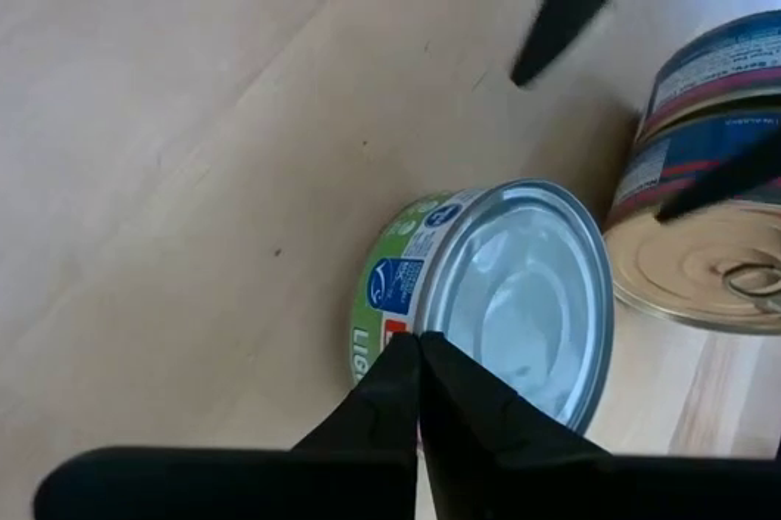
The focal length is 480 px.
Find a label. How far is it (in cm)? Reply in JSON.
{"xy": [401, 258], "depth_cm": 12.7}
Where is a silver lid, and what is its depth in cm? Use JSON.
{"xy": [519, 302], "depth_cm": 12.6}
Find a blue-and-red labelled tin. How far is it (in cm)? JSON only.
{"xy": [752, 59], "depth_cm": 17.1}
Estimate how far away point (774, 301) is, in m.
0.171
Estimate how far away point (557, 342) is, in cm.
13.4
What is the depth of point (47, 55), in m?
0.113
